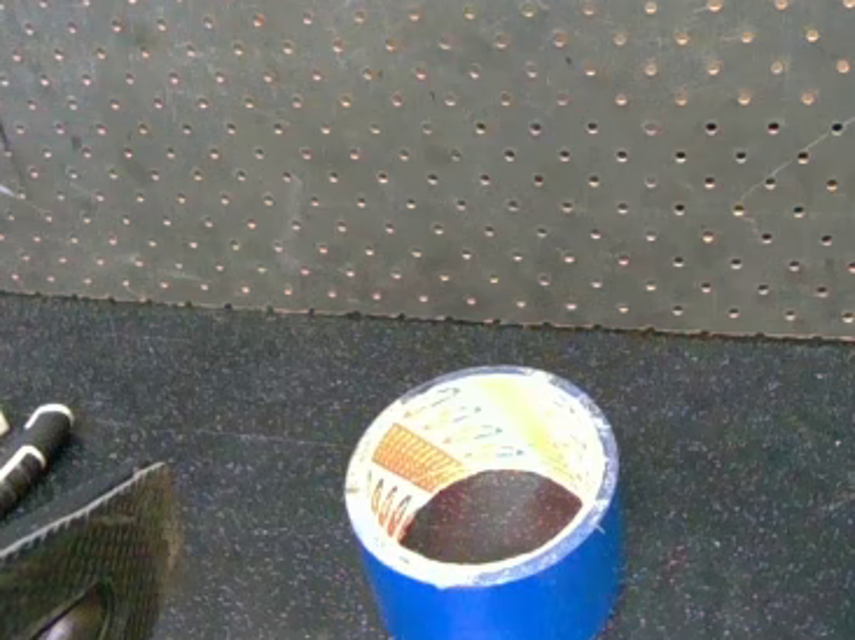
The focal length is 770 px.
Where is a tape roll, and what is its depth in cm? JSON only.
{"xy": [482, 477], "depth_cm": 30.8}
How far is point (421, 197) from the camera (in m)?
0.379
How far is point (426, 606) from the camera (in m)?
0.216
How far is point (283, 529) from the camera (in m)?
0.295
